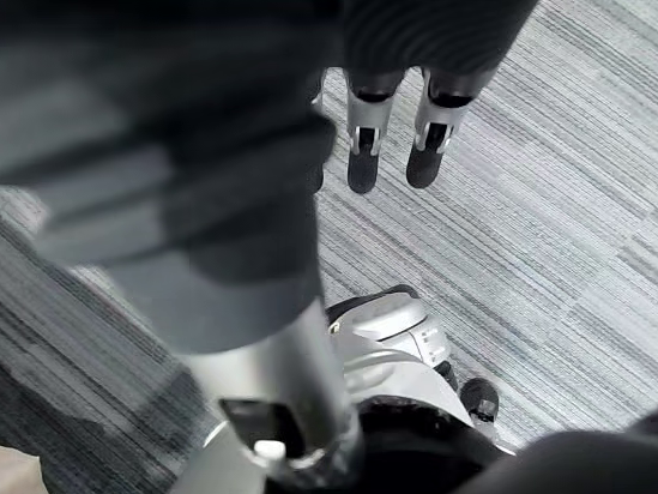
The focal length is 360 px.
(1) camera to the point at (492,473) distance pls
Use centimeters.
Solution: The depth is 6.7 cm.
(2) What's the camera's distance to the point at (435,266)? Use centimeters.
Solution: The depth is 62.8 cm.
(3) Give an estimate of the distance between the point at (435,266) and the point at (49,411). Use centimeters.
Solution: Roughly 72.7 cm in a straight line.
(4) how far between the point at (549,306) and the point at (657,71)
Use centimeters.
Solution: Estimated: 44.4 cm.
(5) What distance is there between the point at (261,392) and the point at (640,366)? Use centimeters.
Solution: The distance is about 72.8 cm.
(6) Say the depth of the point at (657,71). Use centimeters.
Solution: Around 62.3 cm.
